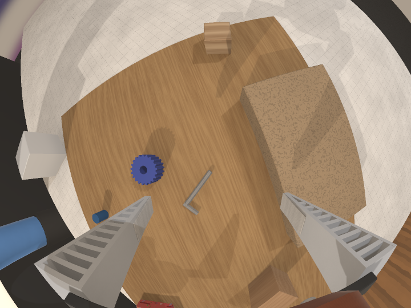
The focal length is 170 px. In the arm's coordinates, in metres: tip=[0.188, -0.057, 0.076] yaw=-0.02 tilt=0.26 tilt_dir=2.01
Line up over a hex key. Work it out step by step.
Hex key: pixel (195, 192)
Going straight down, the gripper lands at: (221, 187)
Gap right in the image ≈ -0.030 m
Gap up in the image ≈ -0.006 m
Image right, in the arm's axes = (cos(yaw), sin(yaw)) = (cos(-0.02), sin(-0.02)) = (1.000, -0.020)
Image up, in the arm's axes = (-sin(yaw), cos(yaw)) = (0.020, 1.000)
Move = gap right · image right + gap up · image up = -0.030 · (1.000, -0.020) + (-0.006) · (0.020, 1.000) = (-0.030, -0.005) m
Target = tip + move = (0.188, -0.057) + (-0.030, -0.005) = (0.158, -0.062) m
Distance to move = √((-0.030)² + (-0.005)²) = 0.030 m
Already lined up (within 0.02 m)? 0.030 ≥ 0.02, so no
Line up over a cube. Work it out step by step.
Cube: pixel (218, 38)
Going straight down, the gripper lands at: (221, 187)
Gap right in the image ≈ 0.002 m
Gap up in the image ≈ 0.178 m
Image right, in the arm's axes = (cos(yaw), sin(yaw)) = (cos(-0.02), sin(-0.02)) = (1.000, -0.020)
Image up, in the arm's axes = (-sin(yaw), cos(yaw)) = (0.020, 1.000)
Move = gap right · image right + gap up · image up = 0.002 · (1.000, -0.020) + 0.178 · (0.020, 1.000) = (0.006, 0.178) m
Target = tip + move = (0.188, -0.057) + (0.006, 0.178) = (0.194, 0.121) m
Distance to move = √(0.006² + 0.178²) = 0.178 m
Already lined up (within 0.02 m)? 0.178 ≥ 0.02, so no
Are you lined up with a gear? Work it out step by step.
Gear: pixel (151, 167)
Going straight down, the gripper lands at: (221, 187)
Gap right in the image ≈ -0.078 m
Gap up in the image ≈ 0.025 m
Image right, in the arm's axes = (cos(yaw), sin(yaw)) = (cos(-0.02), sin(-0.02)) = (1.000, -0.020)
Image up, in the arm's axes = (-sin(yaw), cos(yaw)) = (0.020, 1.000)
Move = gap right · image right + gap up · image up = -0.078 · (1.000, -0.020) + 0.025 · (0.020, 1.000) = (-0.077, 0.027) m
Target = tip + move = (0.188, -0.057) + (-0.077, 0.027) = (0.111, -0.030) m
Distance to move = √((-0.077)² + 0.027²) = 0.082 m
Lined up (within 0.02 m)? 0.082 ≥ 0.02, so no
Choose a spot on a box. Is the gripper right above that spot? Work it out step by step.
Box: pixel (306, 141)
Going straight down, the gripper lands at: (221, 187)
Gap right in the image ≈ 0.089 m
Gap up in the image ≈ 0.051 m
Image right, in the arm's axes = (cos(yaw), sin(yaw)) = (cos(-0.02), sin(-0.02)) = (1.000, -0.020)
Image up, in the arm's axes = (-sin(yaw), cos(yaw)) = (0.020, 1.000)
Move = gap right · image right + gap up · image up = 0.089 · (1.000, -0.020) + 0.051 · (0.020, 1.000) = (0.090, 0.049) m
Target = tip + move = (0.188, -0.057) + (0.090, 0.049) = (0.278, -0.008) m
Distance to move = √(0.090² + 0.049²) = 0.102 m
Lined up (within 0.02 m)? 0.102 ≥ 0.02, so no
